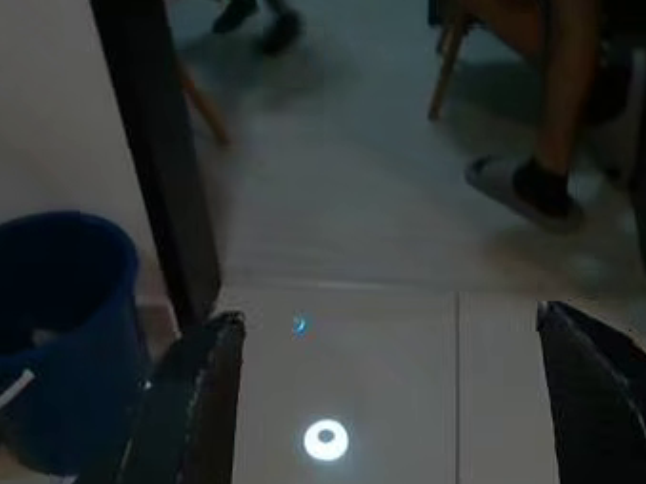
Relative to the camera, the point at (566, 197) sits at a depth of 137.7 cm.
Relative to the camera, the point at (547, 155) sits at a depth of 136.2 cm.
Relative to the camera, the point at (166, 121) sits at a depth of 107.3 cm.
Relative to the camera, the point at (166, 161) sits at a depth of 107.9 cm.
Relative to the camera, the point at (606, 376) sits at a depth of 8.6 cm.
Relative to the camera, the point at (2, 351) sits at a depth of 109.3 cm.
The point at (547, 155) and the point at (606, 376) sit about 133.6 cm from each other.
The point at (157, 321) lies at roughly 120.2 cm from the camera.
